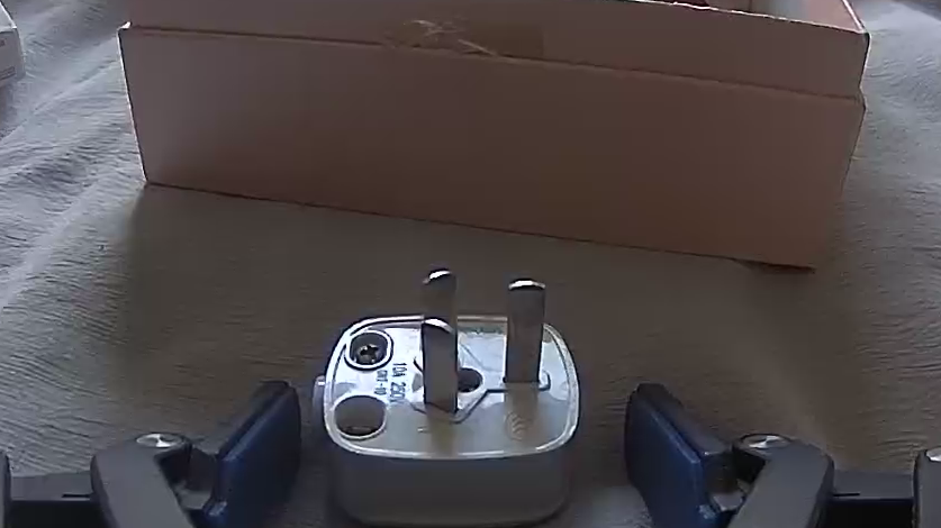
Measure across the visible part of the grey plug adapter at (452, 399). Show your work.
Physical size: about 4.1 cm
Edges: (314, 399), (579, 399)
Size in pixels = 579 - 314 = 265 px
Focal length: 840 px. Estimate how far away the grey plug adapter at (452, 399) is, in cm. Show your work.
Distance from the camera = focal length * physical size / size in pixels = 840 * 4.1 / 265 = 13.0 cm
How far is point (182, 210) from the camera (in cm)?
23.1
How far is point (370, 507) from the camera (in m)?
0.123
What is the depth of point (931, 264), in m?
0.207
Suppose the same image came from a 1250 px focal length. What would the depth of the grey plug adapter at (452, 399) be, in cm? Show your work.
Distance from the camera = focal length * physical size / size in pixels = 1250 * 4.1 / 265 = 19.3 cm
